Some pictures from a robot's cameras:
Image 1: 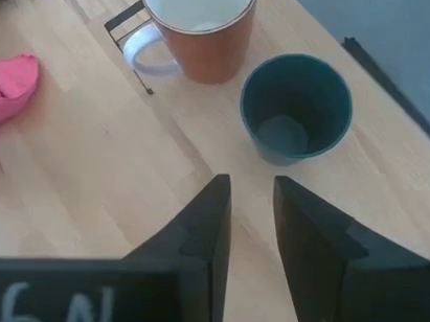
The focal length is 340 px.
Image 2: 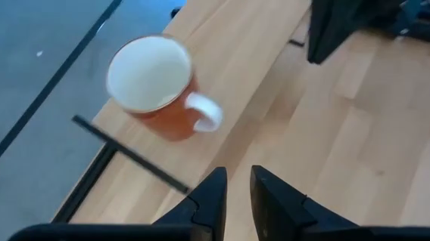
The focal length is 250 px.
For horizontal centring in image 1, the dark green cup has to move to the left.
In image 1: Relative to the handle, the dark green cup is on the right in the image.
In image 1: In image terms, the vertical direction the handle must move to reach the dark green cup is down.
